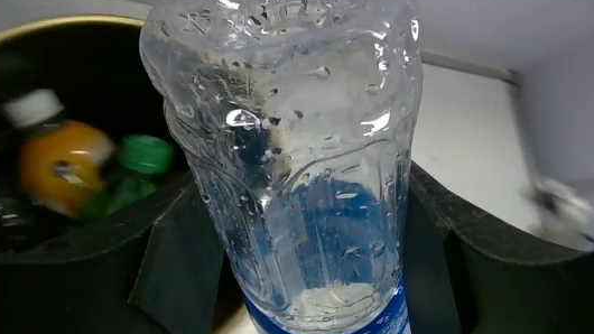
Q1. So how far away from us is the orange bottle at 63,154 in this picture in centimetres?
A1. about 31.0 centimeters

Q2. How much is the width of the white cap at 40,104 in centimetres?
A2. about 2.1 centimeters

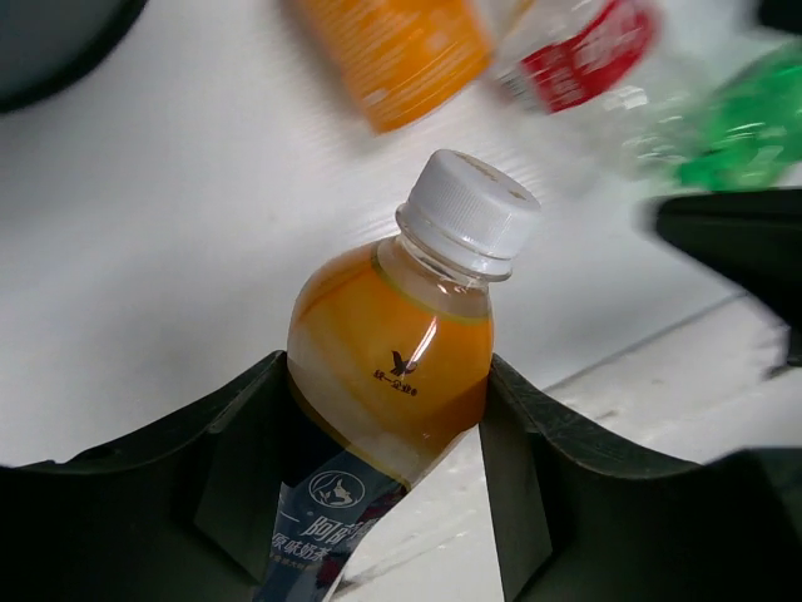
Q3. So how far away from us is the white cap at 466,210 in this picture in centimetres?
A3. about 10.8 centimeters

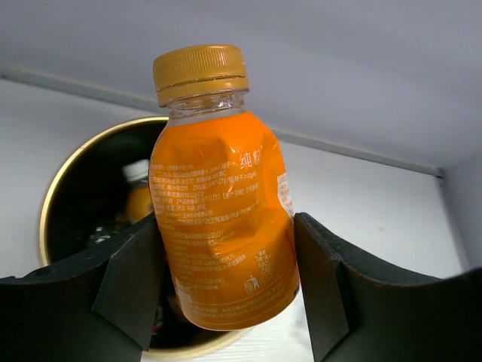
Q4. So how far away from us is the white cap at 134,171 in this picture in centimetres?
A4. about 34.1 centimeters

